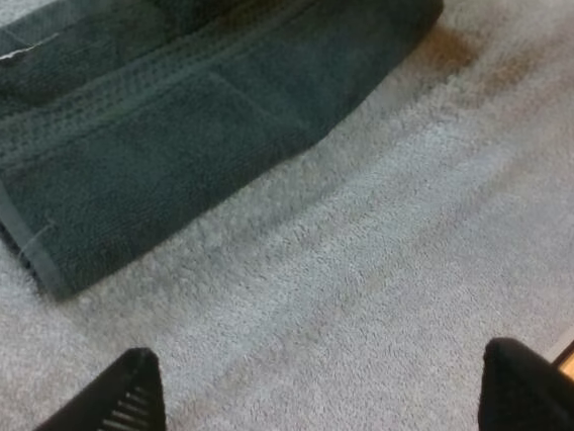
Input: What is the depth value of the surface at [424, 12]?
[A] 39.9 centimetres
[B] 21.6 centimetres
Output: [A]
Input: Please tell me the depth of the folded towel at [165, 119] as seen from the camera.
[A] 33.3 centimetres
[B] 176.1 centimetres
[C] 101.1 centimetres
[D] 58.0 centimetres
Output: [A]
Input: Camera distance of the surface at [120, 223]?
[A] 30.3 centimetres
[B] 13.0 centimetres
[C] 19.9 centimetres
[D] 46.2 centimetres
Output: [A]
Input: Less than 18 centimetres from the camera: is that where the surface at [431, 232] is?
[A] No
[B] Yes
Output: [A]
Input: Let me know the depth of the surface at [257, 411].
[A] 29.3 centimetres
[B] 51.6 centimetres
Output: [A]
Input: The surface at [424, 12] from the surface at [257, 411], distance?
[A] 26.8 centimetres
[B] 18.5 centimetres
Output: [A]
